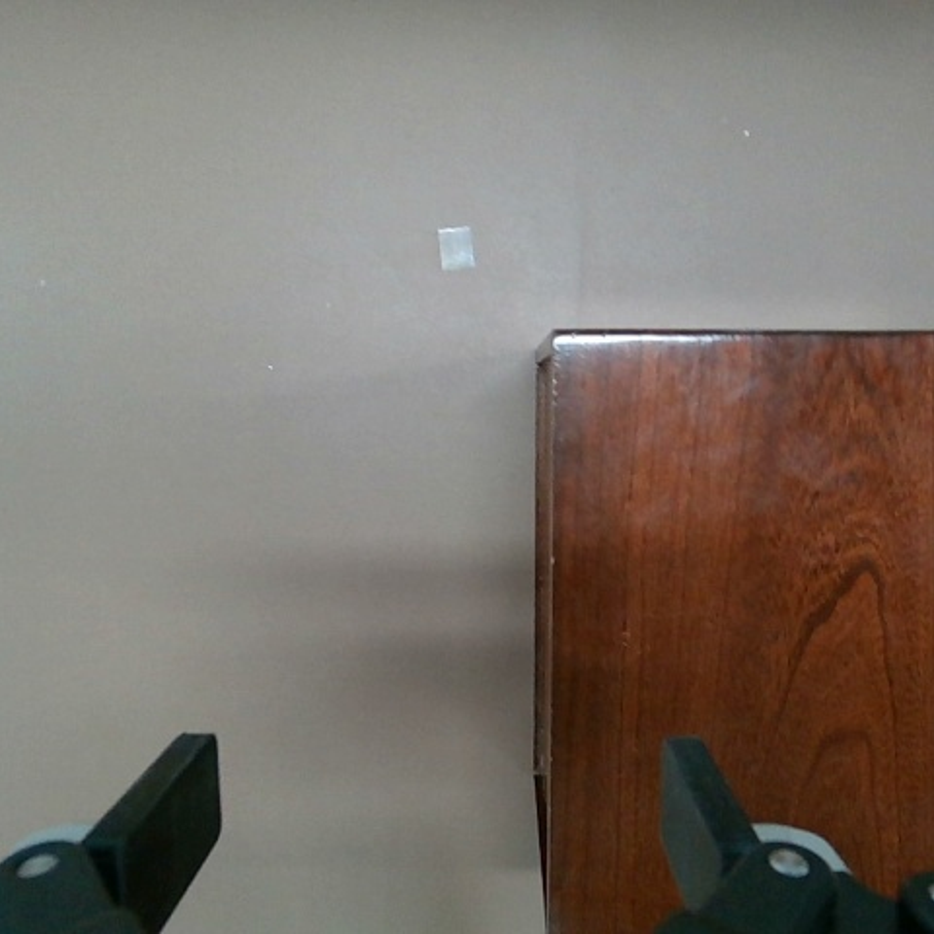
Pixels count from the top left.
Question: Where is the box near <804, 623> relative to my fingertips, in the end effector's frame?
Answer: right 16.9 cm; down 3.1 cm; forward 21.2 cm

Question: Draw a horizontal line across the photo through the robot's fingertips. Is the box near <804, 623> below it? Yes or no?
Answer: no

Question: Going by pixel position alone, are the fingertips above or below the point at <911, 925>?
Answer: above

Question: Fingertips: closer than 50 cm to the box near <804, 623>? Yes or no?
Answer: yes

